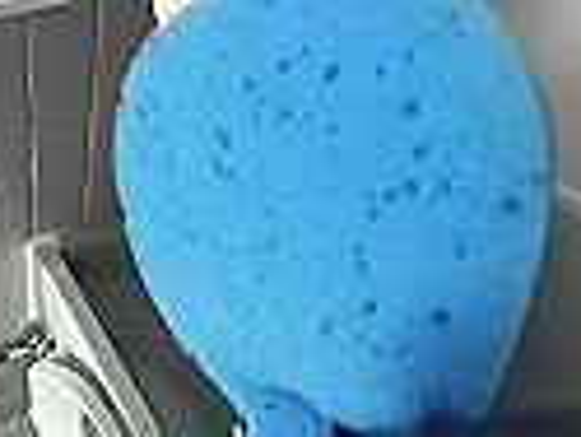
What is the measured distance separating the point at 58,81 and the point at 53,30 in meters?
0.071

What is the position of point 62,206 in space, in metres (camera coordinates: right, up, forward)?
(-0.394, 0.020, 0.722)

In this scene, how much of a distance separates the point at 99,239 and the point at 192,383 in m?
0.324

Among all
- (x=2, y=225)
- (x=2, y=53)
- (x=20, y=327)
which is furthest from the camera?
(x=20, y=327)

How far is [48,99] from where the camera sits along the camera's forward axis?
0.577 metres

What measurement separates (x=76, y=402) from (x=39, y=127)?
1.313 ft

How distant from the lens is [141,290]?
2.901 feet

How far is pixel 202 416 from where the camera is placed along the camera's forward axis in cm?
65.8

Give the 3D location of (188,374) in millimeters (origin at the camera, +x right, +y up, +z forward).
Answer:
(-179, -275, 722)

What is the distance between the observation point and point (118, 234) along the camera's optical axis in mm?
811

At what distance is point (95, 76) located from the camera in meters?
0.591

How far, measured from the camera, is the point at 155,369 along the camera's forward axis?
69.7cm

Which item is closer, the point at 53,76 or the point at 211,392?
the point at 53,76

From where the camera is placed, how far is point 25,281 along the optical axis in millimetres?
790

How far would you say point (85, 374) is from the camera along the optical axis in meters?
0.624

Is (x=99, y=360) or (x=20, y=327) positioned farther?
(x=20, y=327)

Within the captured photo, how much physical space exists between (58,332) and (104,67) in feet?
1.527

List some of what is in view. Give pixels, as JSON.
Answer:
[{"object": "sponge", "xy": [327, 211]}]
